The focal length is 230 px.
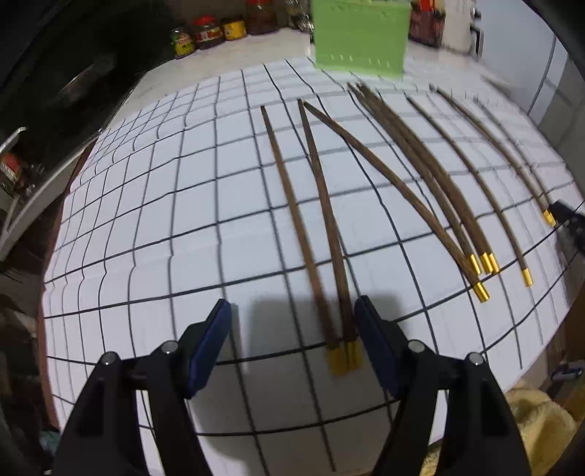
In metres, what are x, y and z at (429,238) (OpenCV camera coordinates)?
(0.100, -0.006, 0.142)

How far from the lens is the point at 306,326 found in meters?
0.127

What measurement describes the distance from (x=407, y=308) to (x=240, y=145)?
19.7cm

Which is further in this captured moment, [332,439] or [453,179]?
[453,179]

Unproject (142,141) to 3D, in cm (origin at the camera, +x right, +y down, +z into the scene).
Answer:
(-20.0, -14.1, 22.8)

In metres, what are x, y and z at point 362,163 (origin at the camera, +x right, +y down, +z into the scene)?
(0.060, -0.071, 0.175)

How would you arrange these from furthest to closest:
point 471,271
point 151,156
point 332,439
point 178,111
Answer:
point 178,111 → point 151,156 → point 471,271 → point 332,439

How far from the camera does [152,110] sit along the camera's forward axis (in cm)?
27.7

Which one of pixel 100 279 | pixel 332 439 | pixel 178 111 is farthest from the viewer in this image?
pixel 178 111

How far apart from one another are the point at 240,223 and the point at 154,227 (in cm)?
8.1

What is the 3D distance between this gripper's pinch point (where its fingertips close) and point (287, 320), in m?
0.009

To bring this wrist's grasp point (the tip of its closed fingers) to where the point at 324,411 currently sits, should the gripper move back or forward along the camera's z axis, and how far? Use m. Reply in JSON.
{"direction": "back", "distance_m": 0.025}

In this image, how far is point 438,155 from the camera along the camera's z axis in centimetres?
17.4

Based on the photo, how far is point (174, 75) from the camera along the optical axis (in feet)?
1.195

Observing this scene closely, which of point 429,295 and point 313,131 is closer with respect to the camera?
point 429,295

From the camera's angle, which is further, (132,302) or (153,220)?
(153,220)

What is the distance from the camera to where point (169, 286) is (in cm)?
14.3

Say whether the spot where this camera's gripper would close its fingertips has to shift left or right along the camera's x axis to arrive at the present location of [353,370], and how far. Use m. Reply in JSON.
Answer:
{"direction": "right", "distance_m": 0.036}

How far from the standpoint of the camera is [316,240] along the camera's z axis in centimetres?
14.8

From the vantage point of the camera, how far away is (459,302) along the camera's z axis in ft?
0.396

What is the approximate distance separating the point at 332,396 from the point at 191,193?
0.611ft

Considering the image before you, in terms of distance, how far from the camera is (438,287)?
12.7cm

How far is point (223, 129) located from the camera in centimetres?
21.3

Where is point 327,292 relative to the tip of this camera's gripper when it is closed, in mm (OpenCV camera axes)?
(22, -7, 4)

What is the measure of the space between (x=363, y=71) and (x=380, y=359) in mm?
361

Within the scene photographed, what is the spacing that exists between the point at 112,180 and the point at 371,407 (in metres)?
0.338

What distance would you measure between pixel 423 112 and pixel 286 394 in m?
0.314
